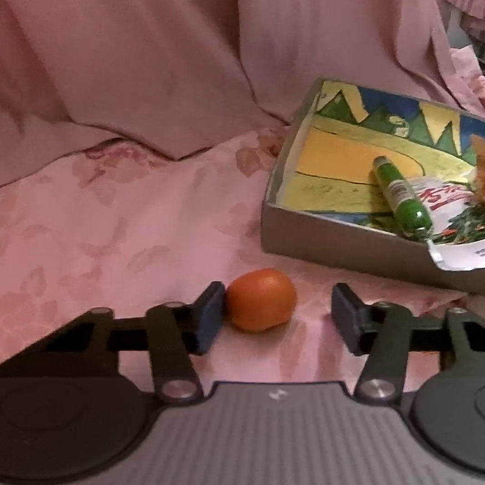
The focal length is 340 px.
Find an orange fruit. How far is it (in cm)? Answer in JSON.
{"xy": [261, 299], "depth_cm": 14.5}
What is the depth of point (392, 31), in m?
0.41
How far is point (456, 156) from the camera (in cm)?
33.8
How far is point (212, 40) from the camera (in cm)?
34.4
